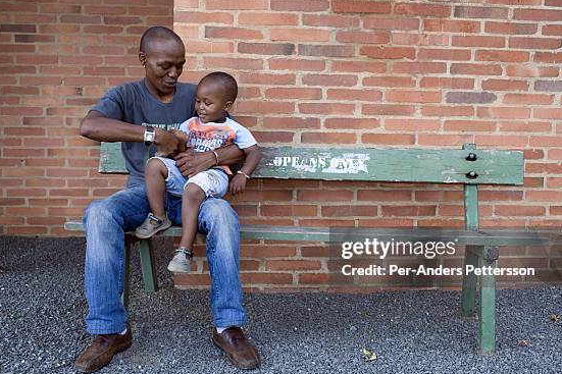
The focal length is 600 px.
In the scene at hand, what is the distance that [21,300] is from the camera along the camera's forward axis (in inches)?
135

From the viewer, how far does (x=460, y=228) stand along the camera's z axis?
12.3ft

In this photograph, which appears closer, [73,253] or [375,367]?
[375,367]

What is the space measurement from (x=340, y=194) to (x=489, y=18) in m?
1.38

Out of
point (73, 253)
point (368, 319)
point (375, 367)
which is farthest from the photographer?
point (73, 253)

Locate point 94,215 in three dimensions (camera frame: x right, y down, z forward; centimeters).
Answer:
(-85, 13, 270)

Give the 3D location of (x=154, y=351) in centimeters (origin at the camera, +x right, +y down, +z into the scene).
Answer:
(-61, 79, 286)

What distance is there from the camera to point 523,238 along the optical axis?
285 centimetres

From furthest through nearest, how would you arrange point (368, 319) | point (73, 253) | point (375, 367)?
point (73, 253) → point (368, 319) → point (375, 367)

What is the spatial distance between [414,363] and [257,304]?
107 centimetres

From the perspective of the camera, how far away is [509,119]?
12.1 feet

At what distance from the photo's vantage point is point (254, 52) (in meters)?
3.49

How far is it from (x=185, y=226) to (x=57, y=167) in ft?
8.22

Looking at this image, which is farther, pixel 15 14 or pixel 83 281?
pixel 15 14

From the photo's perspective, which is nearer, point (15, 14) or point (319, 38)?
point (319, 38)

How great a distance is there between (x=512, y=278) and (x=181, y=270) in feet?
7.75

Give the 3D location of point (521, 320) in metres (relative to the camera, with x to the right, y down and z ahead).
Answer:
(1.36, 0.76, 3.39)

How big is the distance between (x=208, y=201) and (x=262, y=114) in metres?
0.88

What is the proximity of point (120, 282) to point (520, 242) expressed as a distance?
1895 millimetres

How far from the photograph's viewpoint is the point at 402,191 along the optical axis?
12.2 ft

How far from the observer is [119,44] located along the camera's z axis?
485 cm

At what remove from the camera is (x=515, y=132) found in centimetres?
370

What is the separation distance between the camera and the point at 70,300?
3462mm
